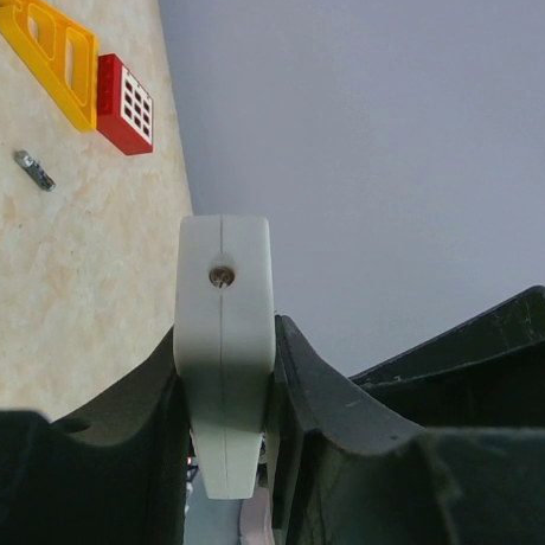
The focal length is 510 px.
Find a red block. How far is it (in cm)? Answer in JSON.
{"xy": [124, 106], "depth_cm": 50.4}
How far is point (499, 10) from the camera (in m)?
0.684
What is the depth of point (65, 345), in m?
0.434
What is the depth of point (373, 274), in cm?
83.4
